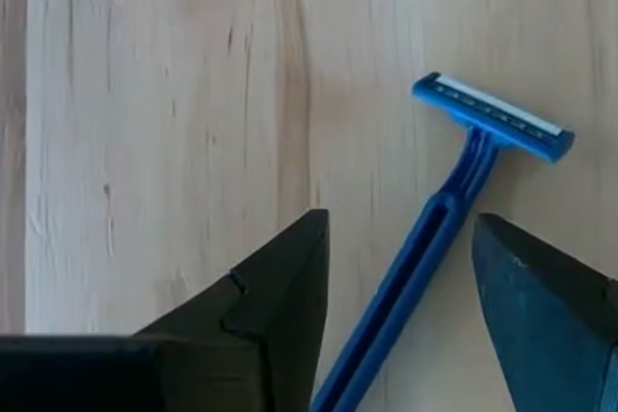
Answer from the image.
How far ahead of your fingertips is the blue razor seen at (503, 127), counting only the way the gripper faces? 21 mm
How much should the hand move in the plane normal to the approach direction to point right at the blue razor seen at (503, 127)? 25 mm right; 20 mm up
